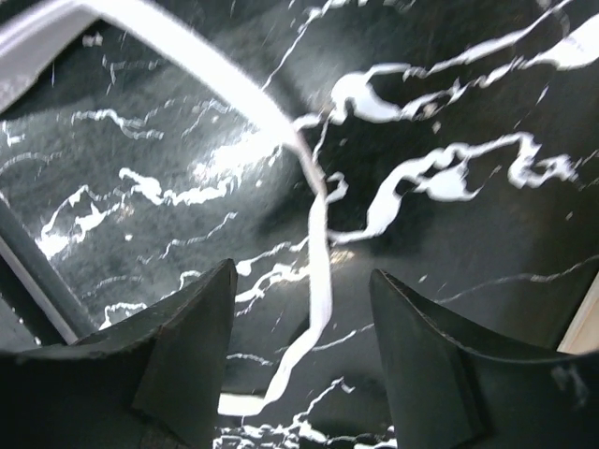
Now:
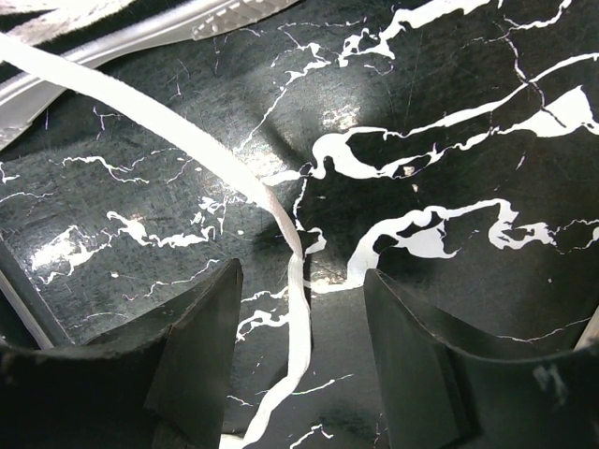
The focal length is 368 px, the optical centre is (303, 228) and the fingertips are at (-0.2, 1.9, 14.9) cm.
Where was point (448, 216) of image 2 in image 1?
[470, 154]
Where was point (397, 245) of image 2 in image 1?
[419, 187]
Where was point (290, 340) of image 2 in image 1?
[311, 294]
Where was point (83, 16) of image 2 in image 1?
out of view
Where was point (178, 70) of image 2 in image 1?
[193, 13]
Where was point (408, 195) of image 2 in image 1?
[430, 135]
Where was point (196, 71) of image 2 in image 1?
[212, 12]
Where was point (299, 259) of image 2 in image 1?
[319, 208]
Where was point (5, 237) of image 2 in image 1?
[11, 203]
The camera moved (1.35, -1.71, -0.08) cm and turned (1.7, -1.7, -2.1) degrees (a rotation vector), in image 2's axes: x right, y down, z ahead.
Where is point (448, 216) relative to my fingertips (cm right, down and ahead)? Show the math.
In image 1: (470, 154)
Lens distortion: small
With the camera's turn undone = (470, 154) rotated by (-1.7, 1.7, 2.1) degrees = (485, 171)
Parallax in y = 171 - 216 = -45 px
Pixels from centre = 171 - 228 = -57 px
Depth = (focal length × move down - pixels from centre × move ahead) / parallax = (368 × (-1.71) - (-57) × (-0.08)) / (-45) = (-629.28 - 4.56) / (-45) = -633.84 / (-45) = 14.1 cm
Right of the camera = (x - centre x) × depth / focal length = (448 - 303) × 14.1 / 368 = 5.6 cm
Down from the camera = (y - centre y) × depth / focal length = (216 - 228) × 14.1 / 368 = -0.5 cm
From the fingertips = (right, down, depth) - fingertips = (5.6, -0.5, 14.1) - (-0.2, 1.9, 14.9) = (5.8, -2.4, -0.8) cm
Between the fingers? no
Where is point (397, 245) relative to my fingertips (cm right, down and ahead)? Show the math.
In image 1: (419, 187)
Lens distortion: small
With the camera's turn undone = (419, 187) rotated by (-1.7, 1.7, 2.1) degrees = (432, 202)
Parallax in y = 202 - 245 = -43 px
Pixels from centre = 202 - 228 = -26 px
Depth = (focal length × move down - pixels from centre × move ahead) / parallax = (368 × (-1.71) - (-26) × (-0.08)) / (-43) = (-629.28 - 2.08) / (-43) = -631.36 / (-43) = 14.7 cm
Right of the camera = (x - centre x) × depth / focal length = (397 - 303) × 14.7 / 368 = 3.8 cm
Down from the camera = (y - centre y) × depth / focal length = (245 - 228) × 14.7 / 368 = 0.7 cm
From the fingertips = (right, down, depth) - fingertips = (3.8, 0.7, 14.7) - (-0.2, 1.9, 14.9) = (4.0, -1.2, -0.2) cm
Between the fingers? maybe
